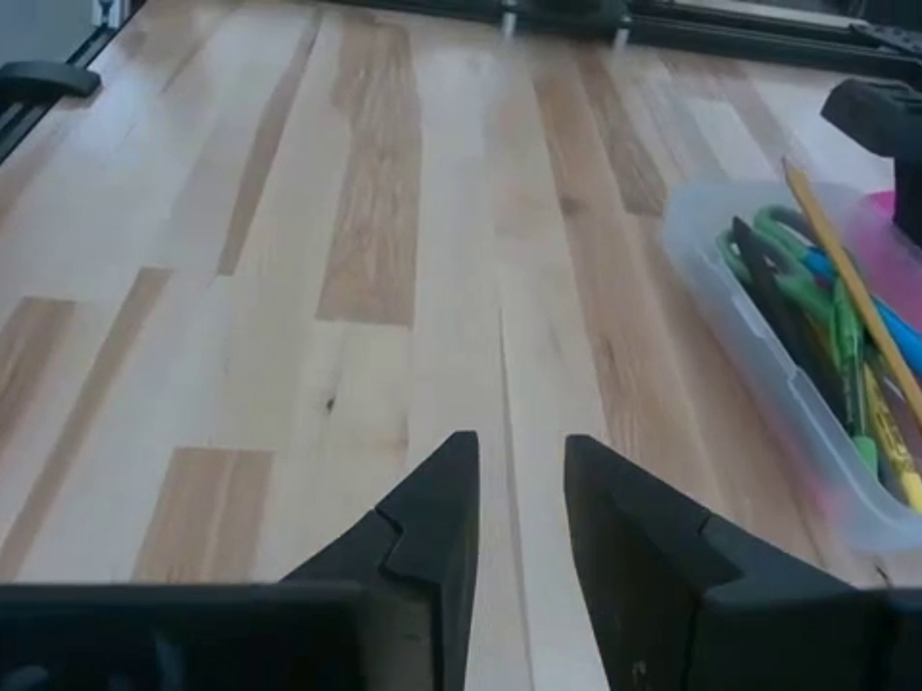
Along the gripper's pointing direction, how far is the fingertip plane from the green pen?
Still 20 centimeters.
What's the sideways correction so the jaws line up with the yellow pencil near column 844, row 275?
18 centimeters to the right, roughly.
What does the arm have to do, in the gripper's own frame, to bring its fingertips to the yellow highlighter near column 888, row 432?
You'd move 18 centimeters to the right, 7 centimeters down and 15 centimeters forward.
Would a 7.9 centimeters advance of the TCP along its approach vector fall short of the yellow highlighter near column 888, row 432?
yes
